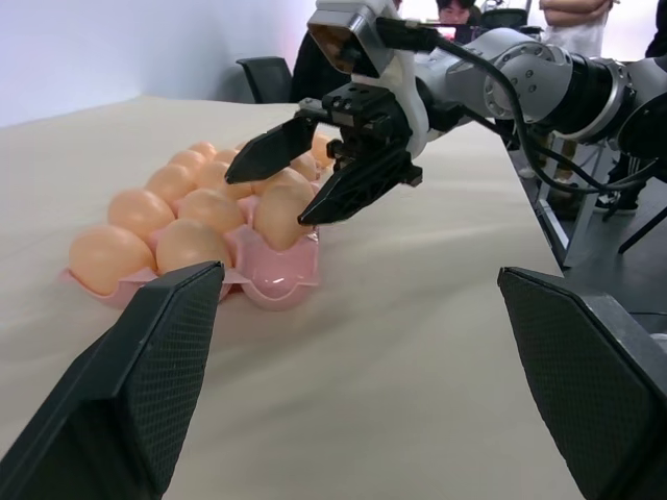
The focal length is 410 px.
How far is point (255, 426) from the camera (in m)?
0.15
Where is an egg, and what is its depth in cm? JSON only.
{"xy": [107, 254], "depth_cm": 18.9}
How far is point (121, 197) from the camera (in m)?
0.23
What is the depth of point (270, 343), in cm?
19.3
